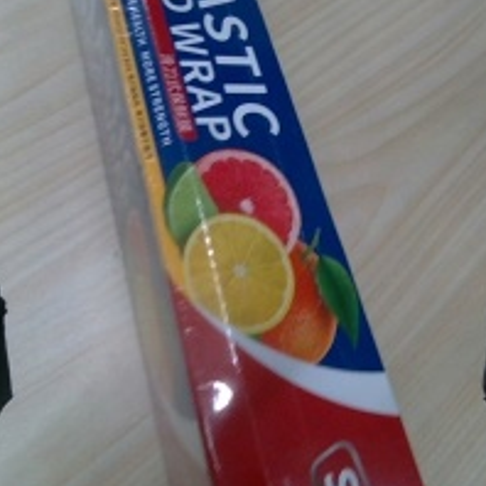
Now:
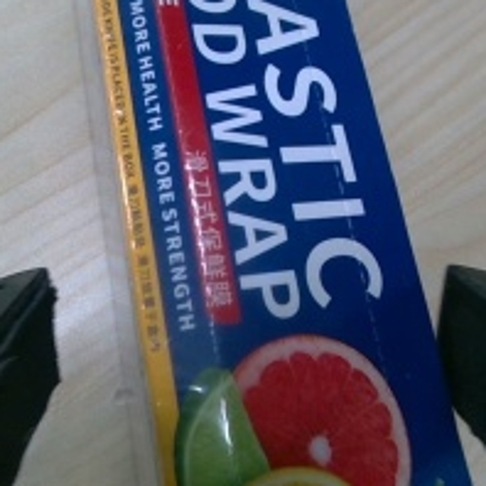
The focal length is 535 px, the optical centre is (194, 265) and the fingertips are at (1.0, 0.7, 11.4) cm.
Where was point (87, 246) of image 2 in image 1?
[88, 160]
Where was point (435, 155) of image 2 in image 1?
[329, 104]
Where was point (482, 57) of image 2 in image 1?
[359, 42]
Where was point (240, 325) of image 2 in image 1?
[197, 141]
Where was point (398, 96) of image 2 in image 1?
[302, 66]
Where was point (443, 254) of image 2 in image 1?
[338, 166]
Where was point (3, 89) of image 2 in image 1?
[25, 60]
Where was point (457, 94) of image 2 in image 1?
[343, 65]
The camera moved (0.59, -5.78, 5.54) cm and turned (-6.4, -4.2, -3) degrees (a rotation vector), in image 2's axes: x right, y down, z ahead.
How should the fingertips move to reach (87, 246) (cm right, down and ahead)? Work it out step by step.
In image 1: (88, 160)
Lens distortion: small
Corrected for the turn = (88, 160) rotated by (6.4, 4.2, 3) degrees = (133, 93)
Parallax in y = 93 - 246 = -153 px
Pixels from centre = 93 - 265 = -172 px
Depth = (focal length × move down - pixels from centre × move ahead) / parallax = (535 × (-5.78) - (-172) × 5.54) / (-153) = (-3092.3 - (-952.88)) / (-153) = -2139.42 / (-153) = 14.0 cm
Right of the camera = (x - centre x) × depth / focal length = (87 - 194) × 14.0 / 535 = -2.8 cm
Down from the camera = (y - centre y) × depth / focal length = (246 - 265) × 14.0 / 535 = -0.5 cm
From the fingertips = (right, down, depth) - fingertips = (-2.8, -0.5, 14.0) - (1.0, 0.7, 11.4) = (-3.8, -1.2, 2.6) cm
If I closed now, would that point be between the fingertips? no
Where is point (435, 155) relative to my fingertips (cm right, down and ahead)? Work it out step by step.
In image 1: (329, 104)
Lens distortion: small
Corrected for the turn = (329, 104) rotated by (6.4, 4.2, 3) degrees = (389, 41)
Parallax in y = 41 - 155 = -114 px
Pixels from centre = 41 - 265 = -224 px
Depth = (focal length × move down - pixels from centre × move ahead) / parallax = (535 × (-5.78) - (-224) × 5.54) / (-114) = (-3092.3 - (-1240.96)) / (-114) = -1851.34 / (-114) = 16.2 cm
Right of the camera = (x - centre x) × depth / focal length = (435 - 194) × 16.2 / 535 = 7.3 cm
Down from the camera = (y - centre y) × depth / focal length = (155 - 265) × 16.2 / 535 = -3.3 cm
From the fingertips = (right, down, depth) - fingertips = (7.3, -3.3, 16.2) - (1.0, 0.7, 11.4) = (6.3, -4.0, 4.8) cm
If I closed now, would that point be between the fingertips? no
